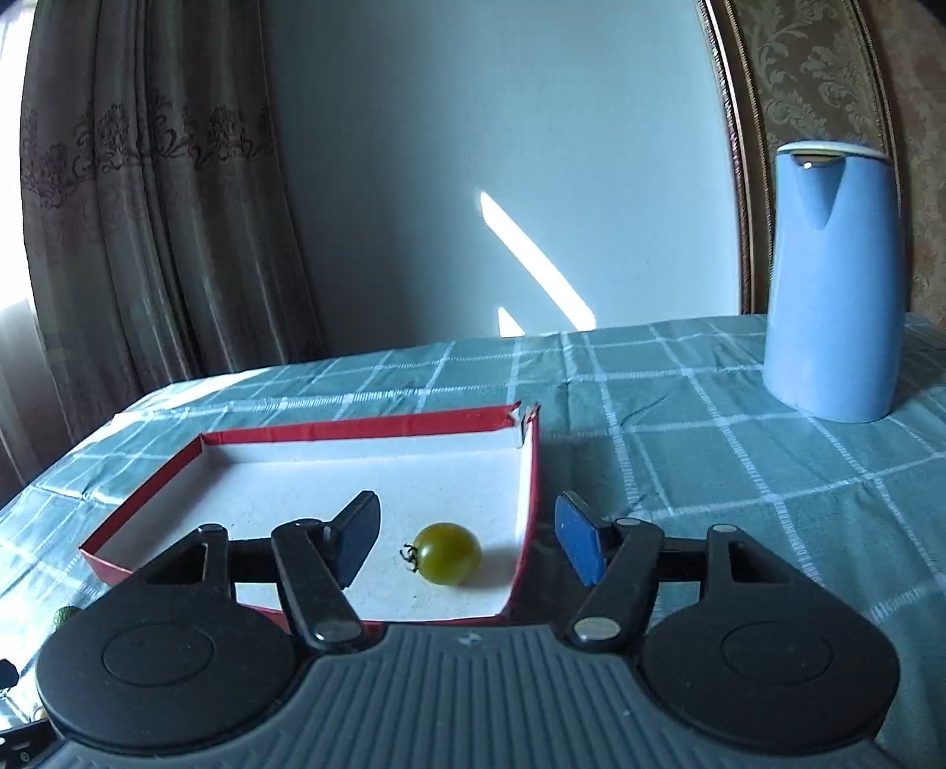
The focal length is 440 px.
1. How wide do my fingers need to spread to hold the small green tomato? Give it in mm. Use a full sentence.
Side to side, the width of the small green tomato is about 34 millimeters.
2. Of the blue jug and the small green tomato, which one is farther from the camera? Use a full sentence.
As for the small green tomato and the blue jug, the farther away is the blue jug.
